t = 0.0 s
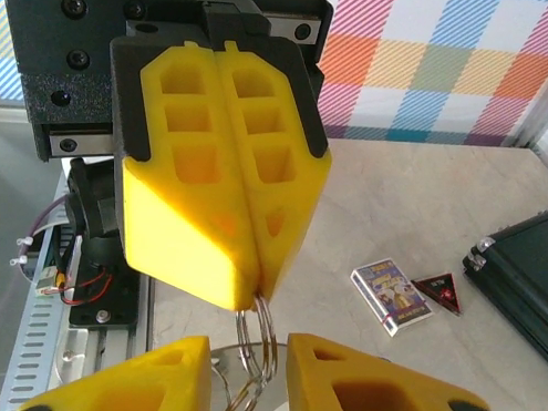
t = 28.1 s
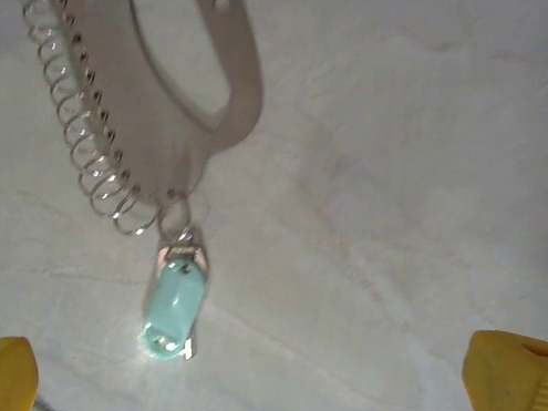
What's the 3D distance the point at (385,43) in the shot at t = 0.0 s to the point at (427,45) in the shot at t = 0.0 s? A string stretched from the point at (385,43) in the shot at t = 0.0 s to the point at (427,45) in the shot at t = 0.0 s would measure 7.5cm.
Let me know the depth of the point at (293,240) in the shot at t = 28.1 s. The z-distance from the camera to the point at (293,240) in the shot at t = 28.1 s is 19.3cm.
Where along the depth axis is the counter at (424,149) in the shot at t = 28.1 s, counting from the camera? The distance from the camera to the counter at (424,149) in the shot at t = 28.1 s is 18.3cm.
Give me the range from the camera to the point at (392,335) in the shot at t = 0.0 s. The point at (392,335) in the shot at t = 0.0 s lies at roughly 51.3cm from the camera.
